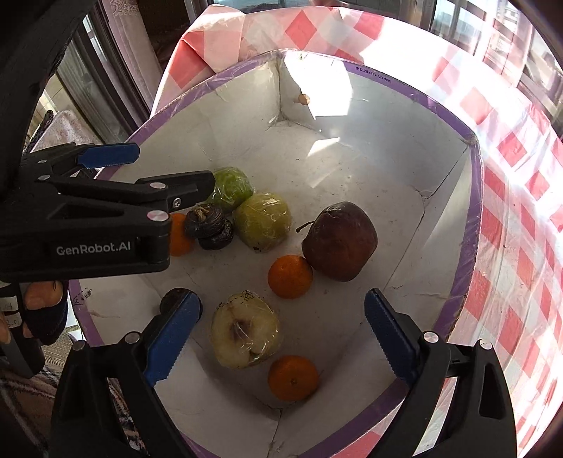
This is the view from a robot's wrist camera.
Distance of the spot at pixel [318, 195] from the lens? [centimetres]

23.5 cm

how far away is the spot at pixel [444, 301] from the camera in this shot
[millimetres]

88 mm

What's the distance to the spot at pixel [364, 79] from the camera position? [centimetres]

17.0 cm

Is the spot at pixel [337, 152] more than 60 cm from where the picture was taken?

no

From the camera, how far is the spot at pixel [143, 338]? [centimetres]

6.5 cm

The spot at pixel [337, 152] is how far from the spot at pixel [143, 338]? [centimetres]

27.1 cm

